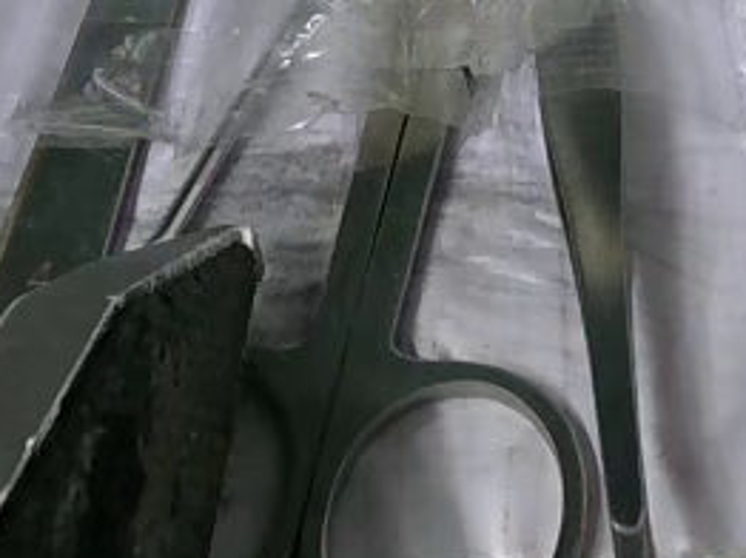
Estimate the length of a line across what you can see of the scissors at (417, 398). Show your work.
Actual size ≈ 2.8 cm
Edge pixels: (246, 365), (579, 430)
Apparent size = √((579 − 246)² + (430 − 365)²) = 339 px
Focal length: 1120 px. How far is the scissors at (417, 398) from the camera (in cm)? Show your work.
Distance from the camera = focal length × actual size / apparent size = 1120 × 2.8 / 339 = 9.3 cm
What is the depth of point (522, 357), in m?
0.09
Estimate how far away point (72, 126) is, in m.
0.11
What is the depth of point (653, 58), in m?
0.11
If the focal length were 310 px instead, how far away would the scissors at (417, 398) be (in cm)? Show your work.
Distance from the camera = focal length × actual size / apparent size = 310 × 2.8 / 339 = 2.6 cm
